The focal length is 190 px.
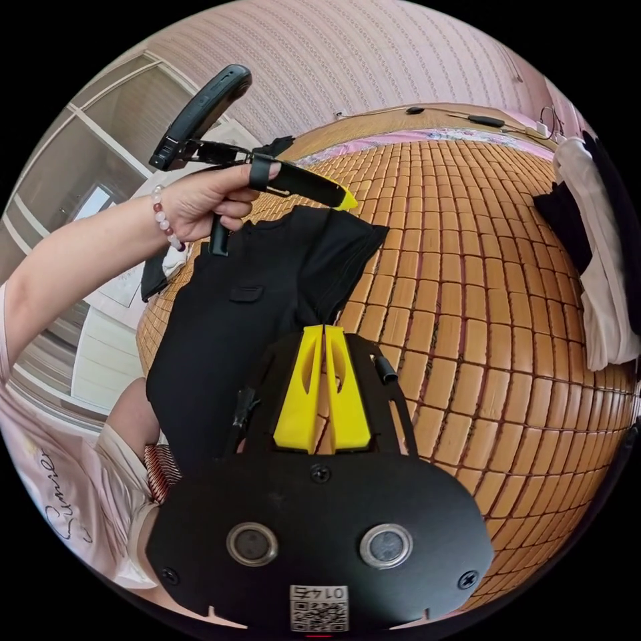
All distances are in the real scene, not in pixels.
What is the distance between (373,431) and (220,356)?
0.28 meters

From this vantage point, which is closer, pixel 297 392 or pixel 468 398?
pixel 297 392

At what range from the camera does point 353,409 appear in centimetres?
6.7

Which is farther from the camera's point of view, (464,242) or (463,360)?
(464,242)

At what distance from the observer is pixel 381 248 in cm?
22.2

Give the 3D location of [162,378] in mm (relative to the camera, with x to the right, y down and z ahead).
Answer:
(-412, 132, 366)

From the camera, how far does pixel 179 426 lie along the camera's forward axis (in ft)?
0.87

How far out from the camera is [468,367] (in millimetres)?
126

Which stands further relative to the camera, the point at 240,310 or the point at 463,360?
the point at 240,310

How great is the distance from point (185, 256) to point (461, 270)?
91.6cm

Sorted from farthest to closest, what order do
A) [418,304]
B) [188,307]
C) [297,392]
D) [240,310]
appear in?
1. [188,307]
2. [240,310]
3. [418,304]
4. [297,392]

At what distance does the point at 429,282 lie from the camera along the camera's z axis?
0.17m

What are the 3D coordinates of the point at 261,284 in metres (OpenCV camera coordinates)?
(-0.102, -0.072, 0.298)

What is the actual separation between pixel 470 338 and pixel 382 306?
0.303 feet

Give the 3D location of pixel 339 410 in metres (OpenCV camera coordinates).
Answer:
(0.007, 0.032, 0.067)

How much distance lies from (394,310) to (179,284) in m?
0.78

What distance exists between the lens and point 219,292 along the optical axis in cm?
36.9

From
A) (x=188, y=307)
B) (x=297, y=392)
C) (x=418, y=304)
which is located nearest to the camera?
(x=297, y=392)

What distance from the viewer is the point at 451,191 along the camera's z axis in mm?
208

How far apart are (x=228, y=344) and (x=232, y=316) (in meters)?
0.05

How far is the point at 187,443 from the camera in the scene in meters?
0.24

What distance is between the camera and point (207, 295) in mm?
393

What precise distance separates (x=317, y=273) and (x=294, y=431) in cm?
21.5
